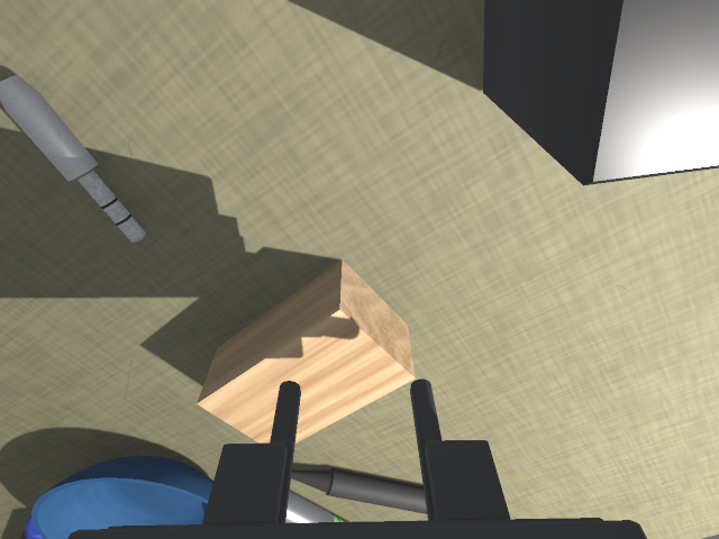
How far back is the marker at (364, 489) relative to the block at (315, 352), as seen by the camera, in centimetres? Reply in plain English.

My estimate is 9.3 centimetres.

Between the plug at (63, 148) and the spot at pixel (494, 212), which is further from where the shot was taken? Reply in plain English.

The spot at pixel (494, 212) sits farther back.

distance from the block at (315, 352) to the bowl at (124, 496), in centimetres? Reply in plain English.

Straight line: 20.6 centimetres.

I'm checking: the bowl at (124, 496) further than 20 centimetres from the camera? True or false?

True.

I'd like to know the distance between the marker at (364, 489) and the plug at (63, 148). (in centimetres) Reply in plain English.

About 23.0 centimetres apart.

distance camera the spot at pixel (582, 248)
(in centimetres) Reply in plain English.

The spot at pixel (582, 248) sits about 18.1 centimetres away.

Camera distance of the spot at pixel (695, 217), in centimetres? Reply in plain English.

It's 17.3 centimetres away.

